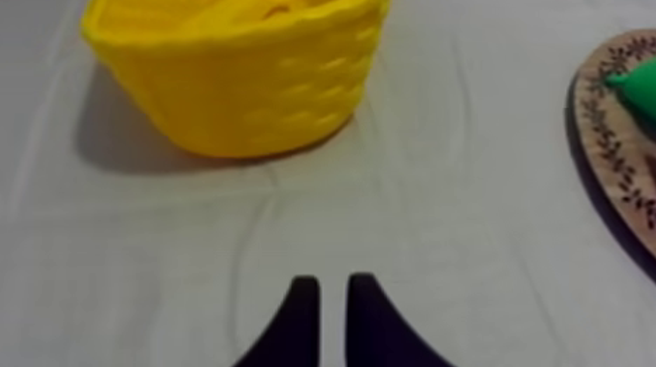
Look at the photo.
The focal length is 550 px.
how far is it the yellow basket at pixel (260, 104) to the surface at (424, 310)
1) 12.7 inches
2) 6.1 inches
2
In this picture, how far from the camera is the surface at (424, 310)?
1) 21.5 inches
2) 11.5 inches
2
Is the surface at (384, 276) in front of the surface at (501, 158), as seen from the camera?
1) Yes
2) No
1
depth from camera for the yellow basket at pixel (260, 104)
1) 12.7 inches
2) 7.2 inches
1
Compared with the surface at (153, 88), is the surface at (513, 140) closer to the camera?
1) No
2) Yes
1
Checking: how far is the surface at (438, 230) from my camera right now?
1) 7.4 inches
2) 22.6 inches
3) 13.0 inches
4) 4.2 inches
3
